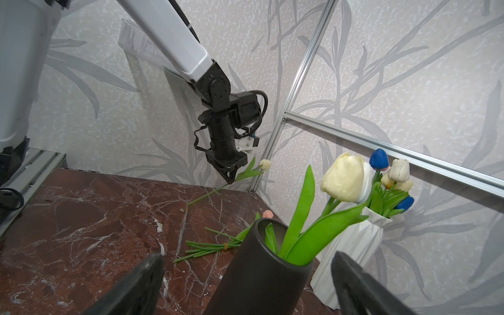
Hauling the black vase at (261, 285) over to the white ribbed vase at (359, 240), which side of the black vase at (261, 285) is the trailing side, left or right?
Left
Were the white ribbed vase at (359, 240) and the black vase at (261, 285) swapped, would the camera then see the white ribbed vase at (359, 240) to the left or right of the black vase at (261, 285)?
Left
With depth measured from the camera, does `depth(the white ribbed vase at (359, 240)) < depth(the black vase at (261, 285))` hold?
No
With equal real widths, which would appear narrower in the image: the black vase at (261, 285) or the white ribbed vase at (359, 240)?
The white ribbed vase
